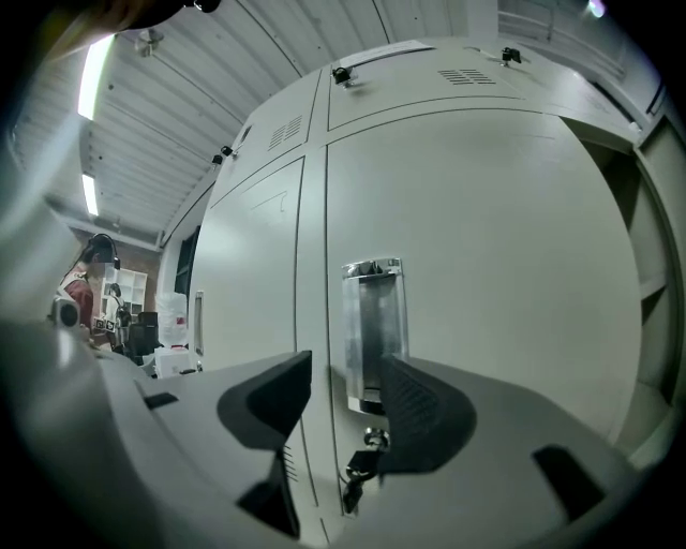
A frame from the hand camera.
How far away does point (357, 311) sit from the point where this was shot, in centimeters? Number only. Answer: 10.8
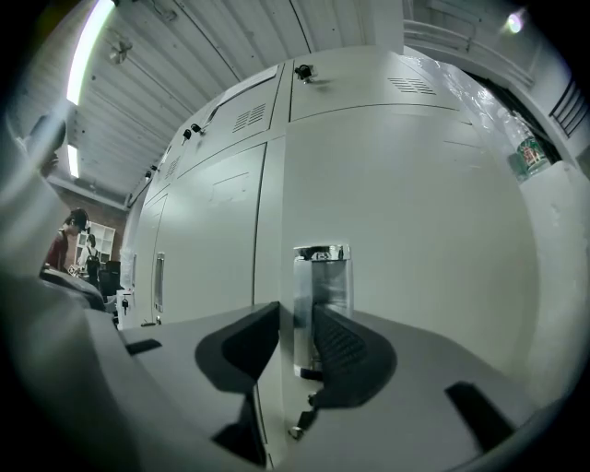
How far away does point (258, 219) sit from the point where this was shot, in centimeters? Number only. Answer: 13.9
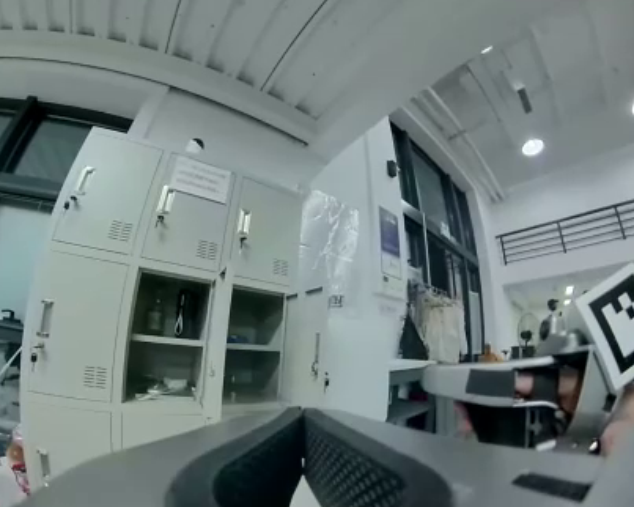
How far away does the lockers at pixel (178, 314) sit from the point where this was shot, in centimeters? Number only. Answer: 79.1
